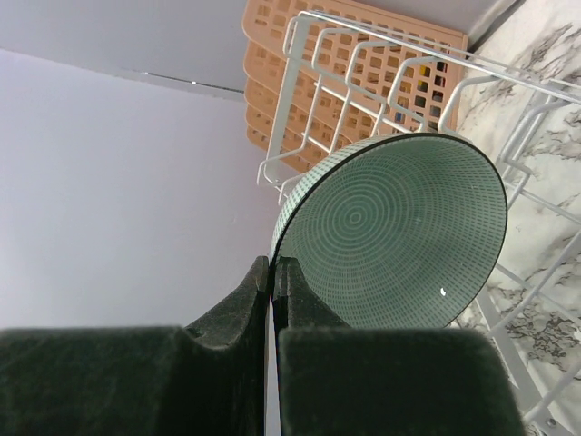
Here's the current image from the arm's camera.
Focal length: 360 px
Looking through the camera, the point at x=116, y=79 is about 0.735 metres away.
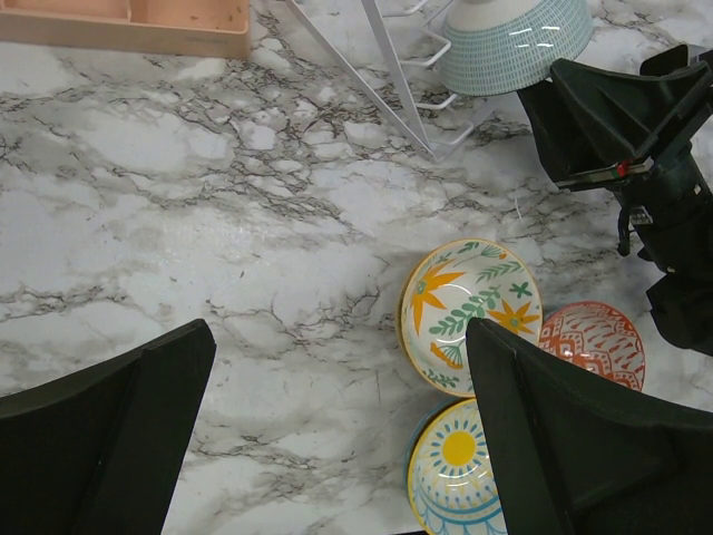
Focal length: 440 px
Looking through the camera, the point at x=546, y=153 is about 0.334 metres away.
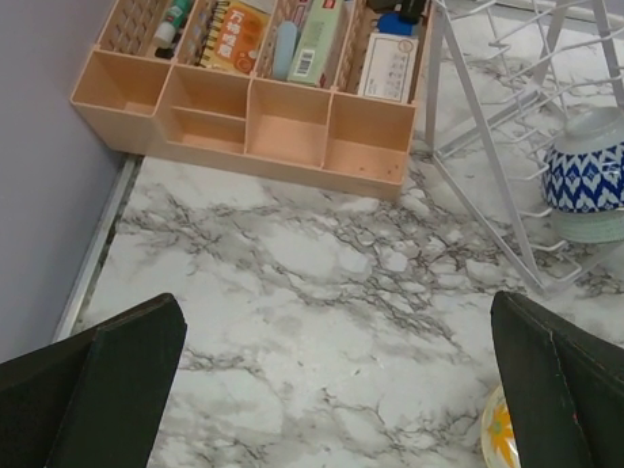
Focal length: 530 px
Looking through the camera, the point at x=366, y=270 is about 0.542 metres away.
